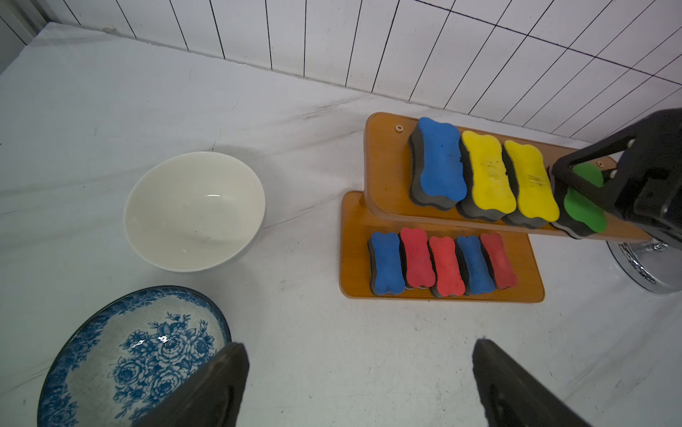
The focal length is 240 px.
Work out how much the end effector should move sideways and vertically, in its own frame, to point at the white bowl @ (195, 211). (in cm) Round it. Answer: Left by 18 centimeters / down by 3 centimeters
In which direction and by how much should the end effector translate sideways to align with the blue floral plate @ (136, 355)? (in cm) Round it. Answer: Left by 19 centimeters
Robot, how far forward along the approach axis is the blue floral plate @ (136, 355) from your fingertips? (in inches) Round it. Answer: 3 inches
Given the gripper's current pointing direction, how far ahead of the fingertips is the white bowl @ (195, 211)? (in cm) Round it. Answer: 19 centimeters
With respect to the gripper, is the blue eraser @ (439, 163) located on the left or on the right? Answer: Right
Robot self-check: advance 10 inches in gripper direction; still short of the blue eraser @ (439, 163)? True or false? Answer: False
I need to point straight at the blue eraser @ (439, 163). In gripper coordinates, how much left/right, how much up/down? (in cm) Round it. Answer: Right by 6 centimeters / up by 4 centimeters
